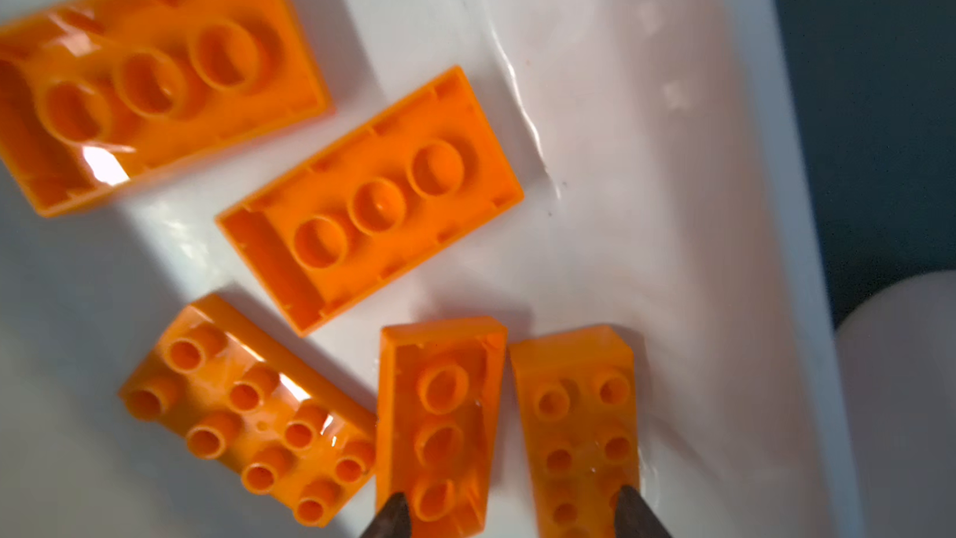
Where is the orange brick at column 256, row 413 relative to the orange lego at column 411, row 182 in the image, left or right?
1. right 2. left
2
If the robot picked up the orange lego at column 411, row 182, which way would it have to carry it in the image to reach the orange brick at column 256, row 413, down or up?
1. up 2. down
2
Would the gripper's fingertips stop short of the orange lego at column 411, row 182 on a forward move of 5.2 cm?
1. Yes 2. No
2
